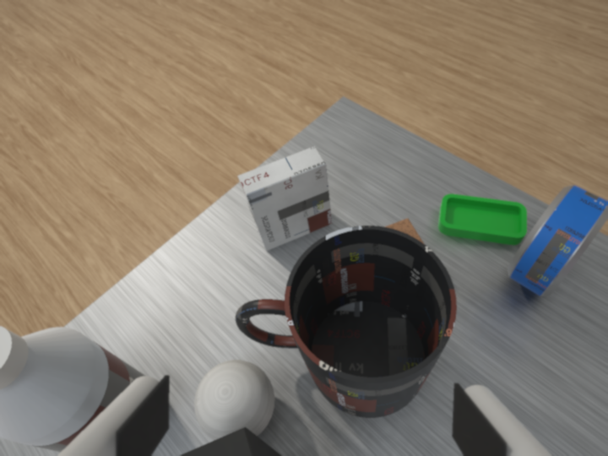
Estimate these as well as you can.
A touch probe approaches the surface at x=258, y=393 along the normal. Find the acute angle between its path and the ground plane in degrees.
41

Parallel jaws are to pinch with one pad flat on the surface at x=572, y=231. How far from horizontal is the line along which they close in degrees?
66

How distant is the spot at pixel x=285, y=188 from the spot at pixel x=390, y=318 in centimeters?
13.6

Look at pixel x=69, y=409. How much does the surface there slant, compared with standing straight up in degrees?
31

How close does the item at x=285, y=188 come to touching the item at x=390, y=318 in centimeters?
7.8

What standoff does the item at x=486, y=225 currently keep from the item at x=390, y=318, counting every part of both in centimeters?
8.8

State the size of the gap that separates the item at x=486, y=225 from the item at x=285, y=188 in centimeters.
9.9

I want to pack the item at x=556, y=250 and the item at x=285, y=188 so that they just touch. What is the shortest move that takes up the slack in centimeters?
15.5

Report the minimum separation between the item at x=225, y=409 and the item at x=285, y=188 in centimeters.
11.2

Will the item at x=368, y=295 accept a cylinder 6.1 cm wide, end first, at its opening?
yes

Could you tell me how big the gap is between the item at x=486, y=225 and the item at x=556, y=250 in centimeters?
0.6

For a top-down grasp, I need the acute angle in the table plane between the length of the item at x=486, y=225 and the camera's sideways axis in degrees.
15

